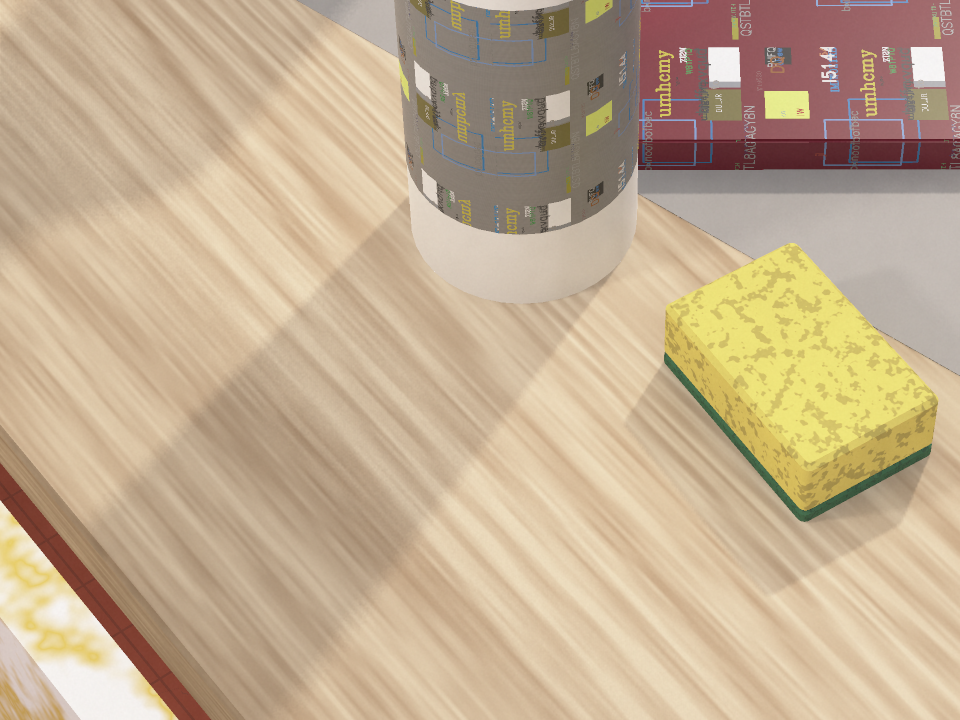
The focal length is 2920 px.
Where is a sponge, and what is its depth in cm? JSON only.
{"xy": [799, 381], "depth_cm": 103.9}
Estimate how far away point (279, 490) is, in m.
1.057
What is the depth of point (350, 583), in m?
1.031
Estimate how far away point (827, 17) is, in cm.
117.5
